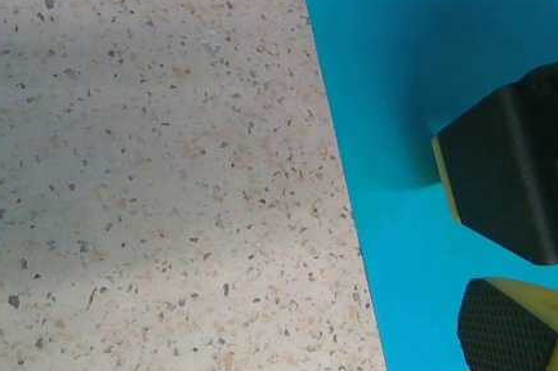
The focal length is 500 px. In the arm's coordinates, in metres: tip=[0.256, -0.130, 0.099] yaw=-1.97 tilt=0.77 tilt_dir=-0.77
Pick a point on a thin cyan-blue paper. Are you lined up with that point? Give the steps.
Thin cyan-blue paper: pixel (422, 32)
Spot straight below the gripper: (135, 269)
Error right in the image ≈ 0.131 m
Error up in the image ≈ 0.106 m
Image right, in the arm's axes = (cos(yaw), sin(yaw)) = (cos(-1.97), sin(-1.97)) = (-0.389, -0.921)
Image up, in the arm's axes = (-sin(yaw), cos(yaw)) = (0.921, -0.389)
Move = error right × image right + error up × image up = 0.131 × (-0.389, -0.921) + 0.106 × (0.921, -0.389) = (0.047, -0.162) m
Goal = tip + move = (0.256, -0.130) + (0.047, -0.162) = (0.303, -0.292) m
Distance to move = √(0.047² + (-0.162)²) = 0.169 m
Lined up (within 0.02 m)? 0.169 ≥ 0.02, so no
